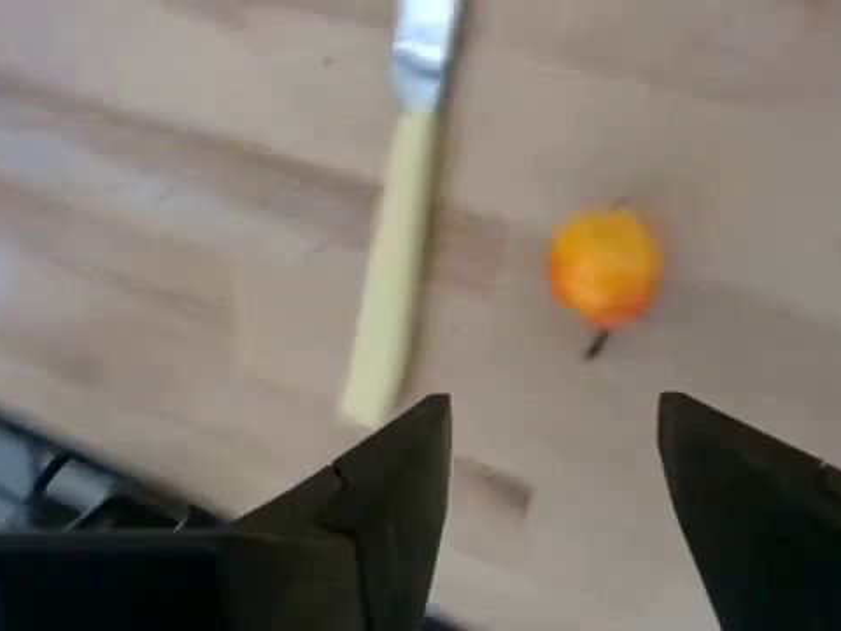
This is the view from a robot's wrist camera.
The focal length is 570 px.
breadth of the orange fruit at (607, 260): 2.9cm.
the orange fruit at (607, 260) z distance from camera: 14.3cm.
